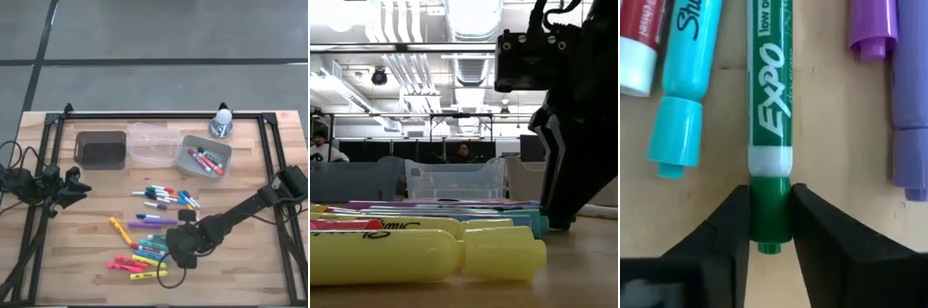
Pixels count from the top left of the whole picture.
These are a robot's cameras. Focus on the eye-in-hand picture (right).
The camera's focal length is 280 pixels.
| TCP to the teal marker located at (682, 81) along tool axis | 6 millimetres |
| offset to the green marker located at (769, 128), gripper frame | Left by 4 millimetres, up by 30 millimetres, back by 3 millimetres |
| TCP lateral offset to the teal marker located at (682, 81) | Left by 34 millimetres |
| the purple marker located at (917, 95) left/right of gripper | Right |
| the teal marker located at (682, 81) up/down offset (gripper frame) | Up by 45 millimetres |
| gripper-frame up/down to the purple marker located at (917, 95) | Up by 40 millimetres |
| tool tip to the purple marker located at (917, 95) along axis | 10 millimetres |
